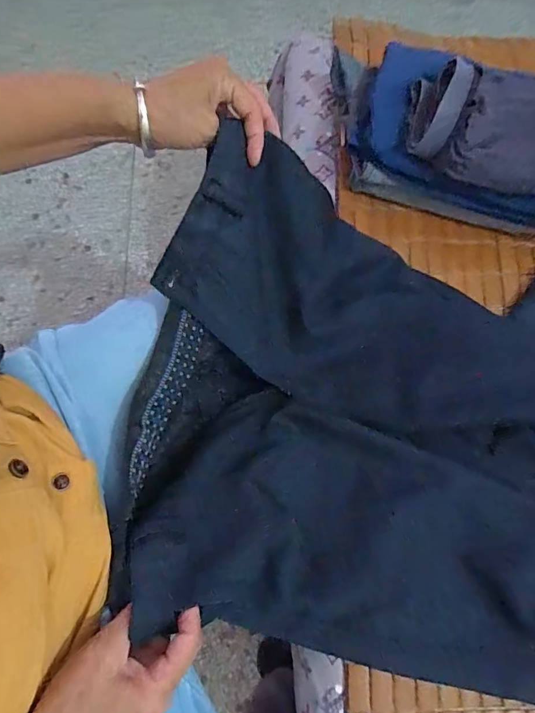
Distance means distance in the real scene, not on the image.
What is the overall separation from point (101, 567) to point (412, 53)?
2.043 feet

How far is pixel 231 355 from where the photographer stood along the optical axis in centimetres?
43.6

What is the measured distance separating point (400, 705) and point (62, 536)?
351 millimetres

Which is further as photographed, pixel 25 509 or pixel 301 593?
pixel 301 593

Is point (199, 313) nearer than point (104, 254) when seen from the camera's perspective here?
Yes

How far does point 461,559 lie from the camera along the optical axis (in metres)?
0.408

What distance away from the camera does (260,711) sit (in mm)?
585

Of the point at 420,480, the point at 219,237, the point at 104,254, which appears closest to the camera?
the point at 219,237

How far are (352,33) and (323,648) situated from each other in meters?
0.745

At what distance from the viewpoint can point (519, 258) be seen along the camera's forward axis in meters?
0.522

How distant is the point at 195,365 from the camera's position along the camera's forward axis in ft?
1.381

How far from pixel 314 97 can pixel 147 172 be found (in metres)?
0.646

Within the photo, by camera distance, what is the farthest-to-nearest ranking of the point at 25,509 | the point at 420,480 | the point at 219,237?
the point at 420,480 → the point at 219,237 → the point at 25,509

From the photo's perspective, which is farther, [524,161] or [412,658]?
[524,161]

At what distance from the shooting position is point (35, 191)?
1091 mm

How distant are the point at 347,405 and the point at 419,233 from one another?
0.776ft

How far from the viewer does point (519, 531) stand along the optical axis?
41.2 cm

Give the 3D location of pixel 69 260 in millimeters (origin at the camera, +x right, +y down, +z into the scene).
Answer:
(-470, -225, 1034)

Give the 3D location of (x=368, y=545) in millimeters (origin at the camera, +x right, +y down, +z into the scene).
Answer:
(102, 192, 421)

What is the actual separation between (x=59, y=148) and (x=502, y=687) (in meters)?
0.606

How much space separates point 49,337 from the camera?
0.414m

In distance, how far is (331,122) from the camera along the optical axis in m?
0.561

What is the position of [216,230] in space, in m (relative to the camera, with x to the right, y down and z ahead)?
(-0.045, -0.109, 0.382)
